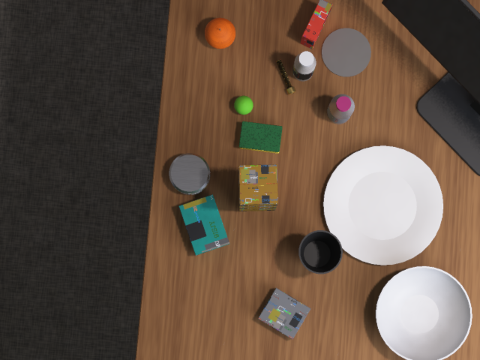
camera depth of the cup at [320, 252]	7.8 ft
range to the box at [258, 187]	7.3 ft
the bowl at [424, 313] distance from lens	7.8 ft
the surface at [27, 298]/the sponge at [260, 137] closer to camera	the sponge at [260, 137]
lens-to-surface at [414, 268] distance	7.7 ft
